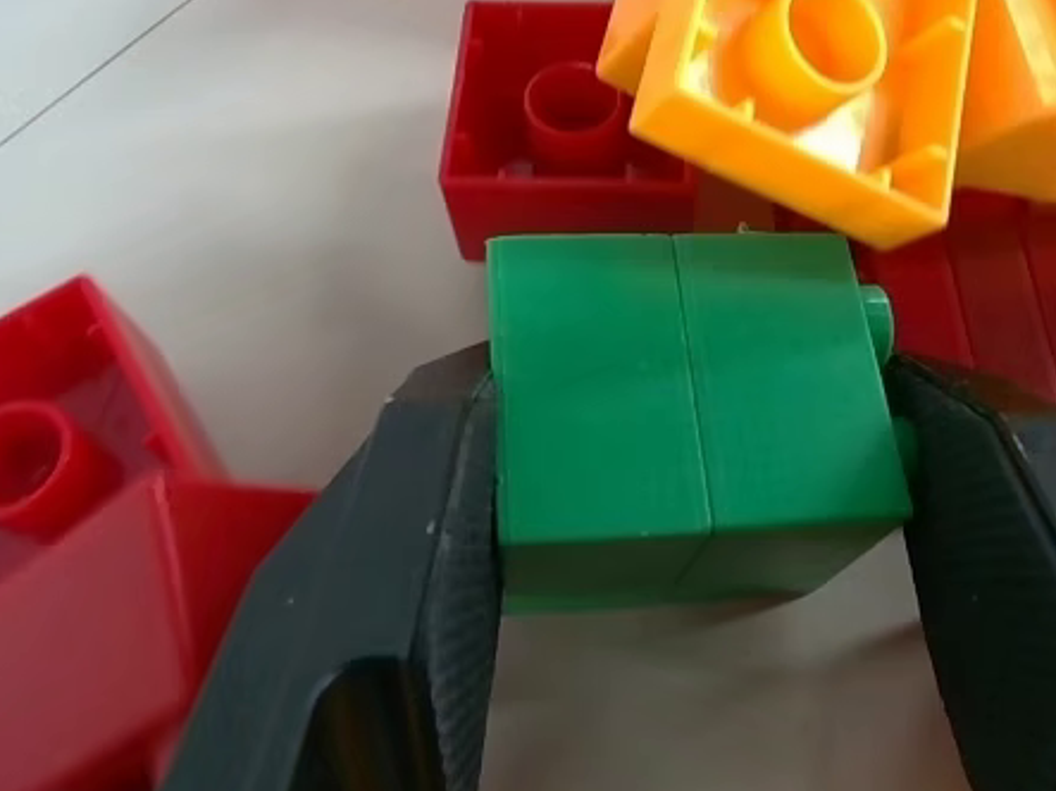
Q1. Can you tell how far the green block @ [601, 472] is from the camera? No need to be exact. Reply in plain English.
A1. The camera sees the green block @ [601, 472] at a depth of 9 cm.

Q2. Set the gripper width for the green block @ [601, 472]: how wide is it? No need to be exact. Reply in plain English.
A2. Edge to edge, the green block @ [601, 472] spans 2 cm.

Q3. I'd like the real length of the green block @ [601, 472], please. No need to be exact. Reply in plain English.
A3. The estimated length of the green block @ [601, 472] is 4 cm.

